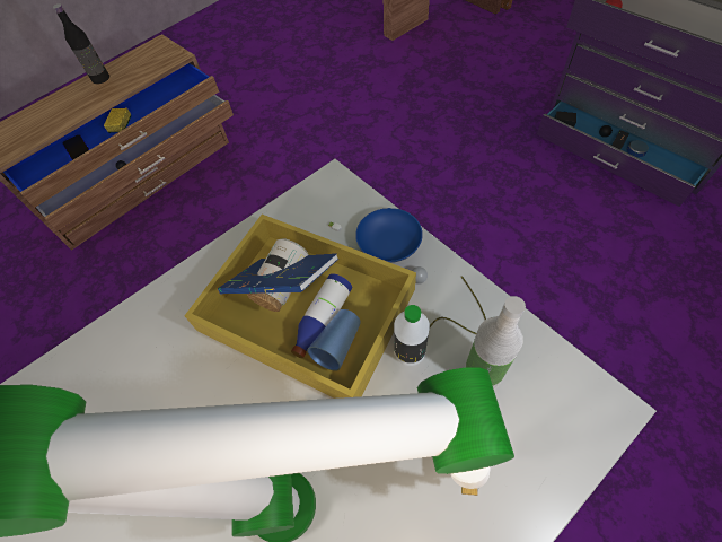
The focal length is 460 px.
camera range to the book @ (280, 278) - 905 mm
closest to lens, pixel (709, 517) or the cup @ (335, 340) - the cup @ (335, 340)
the bottle @ (320, 312) range from camera - 972 mm
